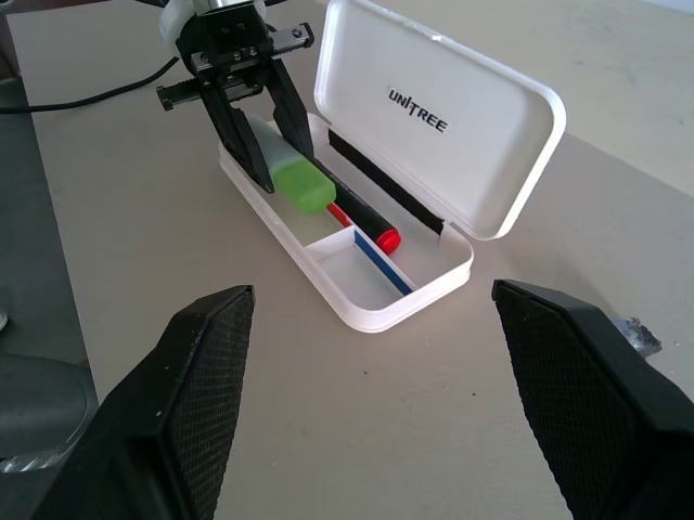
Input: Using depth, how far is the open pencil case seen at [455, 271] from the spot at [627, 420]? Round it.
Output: The distance from the open pencil case seen at [455, 271] to the spot at [627, 420] is 18 cm.
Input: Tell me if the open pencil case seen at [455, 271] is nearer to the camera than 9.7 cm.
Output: no
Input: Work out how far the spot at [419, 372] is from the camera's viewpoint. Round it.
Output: The distance from the camera to the spot at [419, 372] is 21 cm.
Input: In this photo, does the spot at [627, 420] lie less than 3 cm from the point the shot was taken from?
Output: no
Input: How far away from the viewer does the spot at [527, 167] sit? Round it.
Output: Along the camera's viewing axis, the spot at [527, 167] is 21 cm out.
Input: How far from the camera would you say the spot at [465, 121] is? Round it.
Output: The spot at [465, 121] has a depth from the camera of 24 cm.
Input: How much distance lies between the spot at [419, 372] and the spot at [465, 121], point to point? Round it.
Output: The distance separating the spot at [419, 372] and the spot at [465, 121] is roughly 14 cm.
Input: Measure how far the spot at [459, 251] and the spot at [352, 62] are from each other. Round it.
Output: Taking depth into account, the spot at [459, 251] and the spot at [352, 62] are 16 cm apart.
